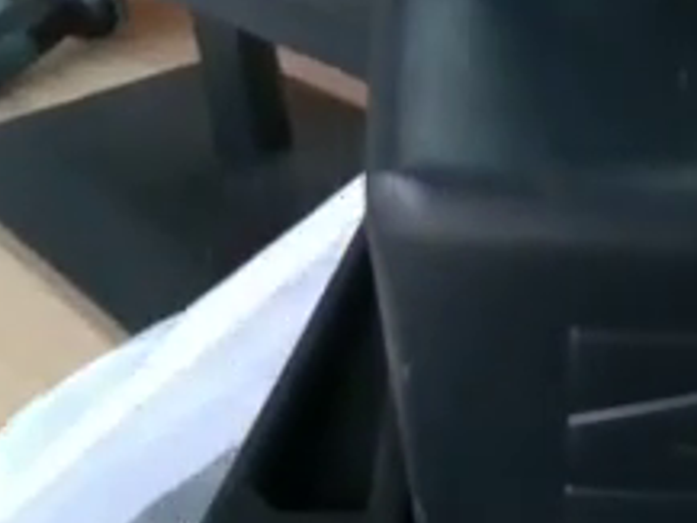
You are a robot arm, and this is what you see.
I'm checking: the surface at column 332, row 113 further than 1000 millimetres from the camera? Return a boolean.
false
Which of these two is further from the camera: the surface at column 175, row 386, the surface at column 316, row 4?
the surface at column 316, row 4
quick check: the surface at column 194, row 447 or the surface at column 56, row 242 closer to cam?
the surface at column 194, row 447
Check if the surface at column 685, row 486 is closer to camera than the surface at column 36, row 190. Return a boolean.
true
The surface at column 685, row 486 to the surface at column 194, row 447, how far? A rough figure will do.
around 168 millimetres
